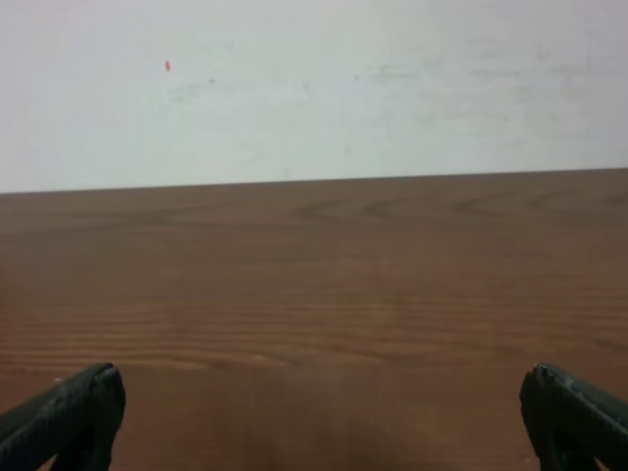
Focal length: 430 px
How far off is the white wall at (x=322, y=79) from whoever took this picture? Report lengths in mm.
I'd say 558 mm.
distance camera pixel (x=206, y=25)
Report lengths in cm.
Pixel (x=206, y=25) sits about 52.6 cm away.
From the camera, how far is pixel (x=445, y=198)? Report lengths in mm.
The depth is 553 mm.
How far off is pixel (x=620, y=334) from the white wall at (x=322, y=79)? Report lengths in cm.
It comes to 43.3 cm.
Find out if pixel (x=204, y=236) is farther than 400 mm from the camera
Yes.
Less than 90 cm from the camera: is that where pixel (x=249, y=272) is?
Yes.
